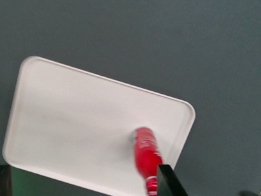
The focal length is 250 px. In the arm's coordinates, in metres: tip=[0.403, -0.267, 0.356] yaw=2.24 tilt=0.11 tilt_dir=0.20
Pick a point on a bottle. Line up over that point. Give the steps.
Bottle: pixel (146, 160)
Going straight down, the gripper lands at: (101, 70)
Gap right in the image ≈ 0.077 m
Gap up in the image ≈ -0.130 m
Image right, in the arm's axes = (cos(yaw), sin(yaw)) = (cos(2.24), sin(2.24)) = (-0.620, 0.784)
Image up, in the arm's axes = (-sin(yaw), cos(yaw)) = (-0.784, -0.620)
Move = gap right · image right + gap up · image up = 0.077 · (-0.620, 0.784) + (-0.130) · (-0.784, -0.620) = (0.054, 0.141) m
Target = tip + move = (0.403, -0.267) + (0.054, 0.141) = (0.457, -0.126) m
Length of the move = √(0.054² + 0.141²) = 0.151 m
Lined up before the move (within 0.02 m)? 0.151 ≥ 0.02, so no
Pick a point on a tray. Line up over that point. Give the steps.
Tray: pixel (82, 128)
Going straight down, the gripper lands at: (101, 70)
Gap right in the image ≈ -0.043 m
Gap up in the image ≈ -0.127 m
Image right, in the arm's axes = (cos(yaw), sin(yaw)) = (cos(2.24), sin(2.24)) = (-0.620, 0.784)
Image up, in the arm's axes = (-sin(yaw), cos(yaw)) = (-0.784, -0.620)
Move = gap right · image right + gap up · image up = -0.043 · (-0.620, 0.784) + (-0.127) · (-0.784, -0.620) = (0.126, 0.045) m
Target = tip + move = (0.403, -0.267) + (0.126, 0.045) = (0.529, -0.222) m
Length of the move = √(0.126² + 0.045²) = 0.134 m
Lined up before the move (within 0.02 m)? 0.134 ≥ 0.02, so no
